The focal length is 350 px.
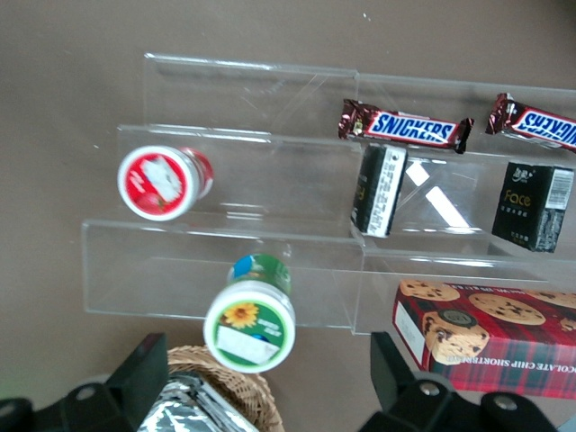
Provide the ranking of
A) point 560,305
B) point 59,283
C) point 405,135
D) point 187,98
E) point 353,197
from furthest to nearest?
point 59,283
point 187,98
point 405,135
point 353,197
point 560,305

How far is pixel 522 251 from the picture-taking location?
0.32m

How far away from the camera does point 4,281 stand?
17.25 inches

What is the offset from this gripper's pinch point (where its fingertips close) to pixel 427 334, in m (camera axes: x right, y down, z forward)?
(0.098, 0.023, 0.069)

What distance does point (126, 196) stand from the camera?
0.829 feet

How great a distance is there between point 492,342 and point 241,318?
0.15m

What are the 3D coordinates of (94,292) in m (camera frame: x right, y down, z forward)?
(-0.166, 0.064, 0.290)

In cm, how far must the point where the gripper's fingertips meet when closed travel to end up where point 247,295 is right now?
5.3

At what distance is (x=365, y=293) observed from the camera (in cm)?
29.6

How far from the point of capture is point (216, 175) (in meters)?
0.34

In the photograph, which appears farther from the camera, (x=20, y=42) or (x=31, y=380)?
(x=31, y=380)

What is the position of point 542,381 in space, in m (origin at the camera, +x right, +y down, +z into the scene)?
(0.159, 0.105, 0.219)

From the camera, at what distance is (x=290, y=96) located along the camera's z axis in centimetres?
40.5

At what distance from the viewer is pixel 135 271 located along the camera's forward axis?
0.947 feet

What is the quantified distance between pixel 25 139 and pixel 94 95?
0.328 ft

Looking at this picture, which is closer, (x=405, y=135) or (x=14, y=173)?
(x=405, y=135)

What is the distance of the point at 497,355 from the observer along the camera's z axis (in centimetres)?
21.4

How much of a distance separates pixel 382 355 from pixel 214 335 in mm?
120

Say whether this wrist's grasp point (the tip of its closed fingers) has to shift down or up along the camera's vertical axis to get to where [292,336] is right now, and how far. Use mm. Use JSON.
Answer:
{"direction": "down", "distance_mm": 19}

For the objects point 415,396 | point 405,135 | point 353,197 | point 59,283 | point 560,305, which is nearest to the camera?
point 415,396

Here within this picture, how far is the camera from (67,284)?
441mm

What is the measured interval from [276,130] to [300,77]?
0.07m

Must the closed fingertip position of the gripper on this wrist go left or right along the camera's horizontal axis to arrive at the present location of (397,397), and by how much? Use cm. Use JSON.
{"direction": "right", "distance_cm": 4.1}

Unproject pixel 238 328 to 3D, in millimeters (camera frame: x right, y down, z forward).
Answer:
(-32, 67, 207)

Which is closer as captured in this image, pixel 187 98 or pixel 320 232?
pixel 320 232

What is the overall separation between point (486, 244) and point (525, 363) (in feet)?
0.56

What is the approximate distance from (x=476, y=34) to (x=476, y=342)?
14.08 inches
